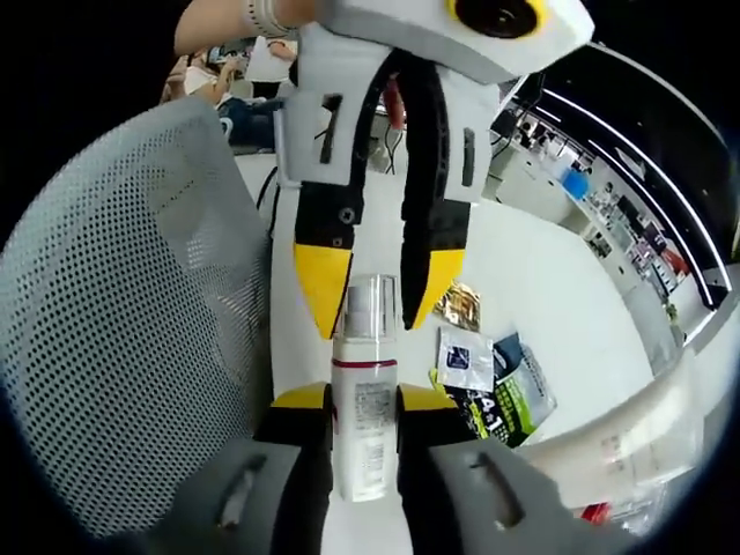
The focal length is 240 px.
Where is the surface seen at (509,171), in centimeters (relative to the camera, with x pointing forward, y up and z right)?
(241.4, 128.1, 172.2)

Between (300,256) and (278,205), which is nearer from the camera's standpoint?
(300,256)

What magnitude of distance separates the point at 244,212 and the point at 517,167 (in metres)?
3.07

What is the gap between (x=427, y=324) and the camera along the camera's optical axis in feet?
0.76

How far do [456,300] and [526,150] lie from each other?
337.7 centimetres

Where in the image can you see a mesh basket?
(127, 324)

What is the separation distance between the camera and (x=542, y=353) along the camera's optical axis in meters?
0.25

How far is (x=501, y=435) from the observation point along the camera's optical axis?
0.543 ft

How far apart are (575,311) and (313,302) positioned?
19.63 inches

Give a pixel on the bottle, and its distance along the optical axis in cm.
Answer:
(365, 393), 9.8 cm

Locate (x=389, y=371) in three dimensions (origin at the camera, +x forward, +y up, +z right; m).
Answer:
(0.100, -0.041, 0.009)

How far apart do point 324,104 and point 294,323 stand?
166mm

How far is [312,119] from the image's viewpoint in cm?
6.8

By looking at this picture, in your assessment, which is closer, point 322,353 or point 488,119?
point 488,119

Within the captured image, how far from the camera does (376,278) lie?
112 mm

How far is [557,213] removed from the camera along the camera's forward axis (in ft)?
6.18

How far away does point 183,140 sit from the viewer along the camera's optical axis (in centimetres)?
11.0

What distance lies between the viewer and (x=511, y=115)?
2382 mm

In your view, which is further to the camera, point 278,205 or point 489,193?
point 489,193
